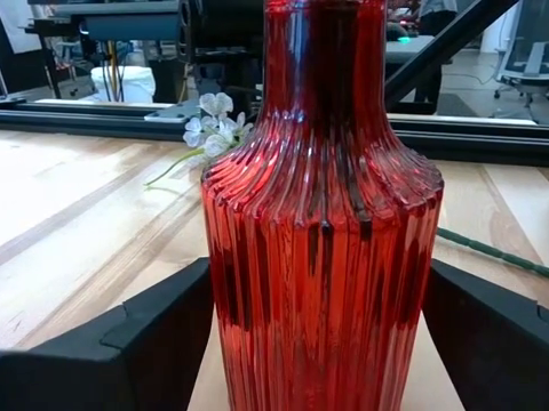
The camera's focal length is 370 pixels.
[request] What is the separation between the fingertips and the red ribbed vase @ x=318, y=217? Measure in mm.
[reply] 44
